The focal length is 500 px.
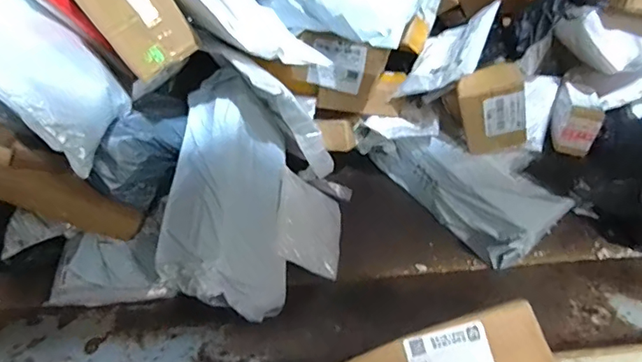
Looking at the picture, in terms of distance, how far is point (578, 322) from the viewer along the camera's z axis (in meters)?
0.62

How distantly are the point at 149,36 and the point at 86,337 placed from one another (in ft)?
1.20

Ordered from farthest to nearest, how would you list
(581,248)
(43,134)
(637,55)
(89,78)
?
(581,248) → (637,55) → (89,78) → (43,134)

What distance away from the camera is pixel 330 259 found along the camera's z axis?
73.2cm

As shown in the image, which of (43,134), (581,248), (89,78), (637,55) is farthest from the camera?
(581,248)

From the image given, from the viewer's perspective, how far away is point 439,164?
2.399ft

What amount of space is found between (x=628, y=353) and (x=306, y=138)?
0.48 meters

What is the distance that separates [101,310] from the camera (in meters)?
0.66

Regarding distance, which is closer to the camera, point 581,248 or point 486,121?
point 486,121

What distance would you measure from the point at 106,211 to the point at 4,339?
7.53 inches

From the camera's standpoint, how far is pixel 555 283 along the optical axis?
0.71 metres

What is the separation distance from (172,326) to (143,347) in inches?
1.74

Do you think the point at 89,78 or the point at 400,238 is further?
the point at 400,238

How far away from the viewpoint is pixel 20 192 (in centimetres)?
64.5

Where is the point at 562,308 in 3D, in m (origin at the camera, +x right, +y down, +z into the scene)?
(0.315, 0.165, 0.650)

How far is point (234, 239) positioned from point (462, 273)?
14.03 inches

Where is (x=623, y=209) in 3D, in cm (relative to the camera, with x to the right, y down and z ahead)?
(43.1, 4.0, 71.0)

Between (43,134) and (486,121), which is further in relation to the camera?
(486,121)

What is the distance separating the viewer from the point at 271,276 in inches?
24.39

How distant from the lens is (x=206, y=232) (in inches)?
22.38

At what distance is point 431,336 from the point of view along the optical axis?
429mm

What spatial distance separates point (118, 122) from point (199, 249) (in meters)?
0.21

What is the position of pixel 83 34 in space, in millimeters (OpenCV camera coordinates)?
(-288, -178, 606)
